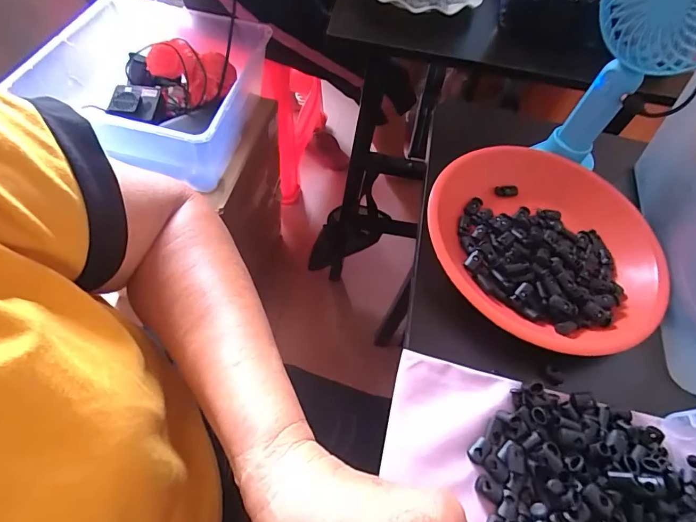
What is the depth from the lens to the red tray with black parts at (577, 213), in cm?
35.1
